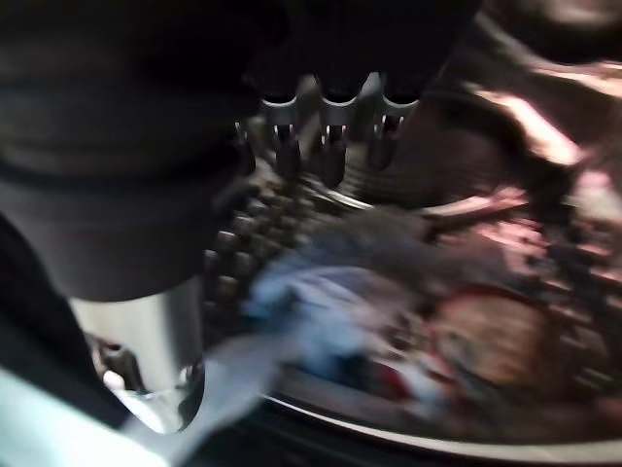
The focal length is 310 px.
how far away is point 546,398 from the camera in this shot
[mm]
152 millimetres.

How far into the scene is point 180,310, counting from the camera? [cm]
7.7 centimetres.

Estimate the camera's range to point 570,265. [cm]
15.9 centimetres.

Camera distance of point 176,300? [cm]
7.5 centimetres.

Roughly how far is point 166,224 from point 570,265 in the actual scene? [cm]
19.5 centimetres.

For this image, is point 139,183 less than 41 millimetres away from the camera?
No.

